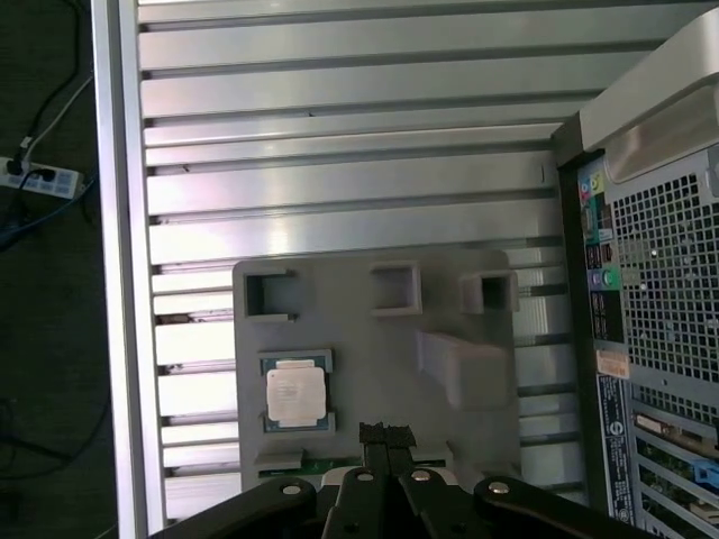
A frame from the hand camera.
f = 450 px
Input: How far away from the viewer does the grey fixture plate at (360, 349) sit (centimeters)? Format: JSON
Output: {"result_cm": 34.7}
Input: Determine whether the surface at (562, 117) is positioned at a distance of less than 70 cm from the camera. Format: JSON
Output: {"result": true}
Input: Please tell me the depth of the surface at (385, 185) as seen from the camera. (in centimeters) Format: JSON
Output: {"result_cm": 36.0}
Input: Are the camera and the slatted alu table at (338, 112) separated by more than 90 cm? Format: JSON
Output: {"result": false}
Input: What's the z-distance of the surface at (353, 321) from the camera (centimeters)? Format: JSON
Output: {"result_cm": 34.7}
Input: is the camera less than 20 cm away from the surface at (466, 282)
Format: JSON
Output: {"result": false}
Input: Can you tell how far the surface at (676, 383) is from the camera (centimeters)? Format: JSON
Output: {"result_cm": 25.5}
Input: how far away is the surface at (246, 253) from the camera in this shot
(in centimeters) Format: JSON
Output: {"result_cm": 35.4}
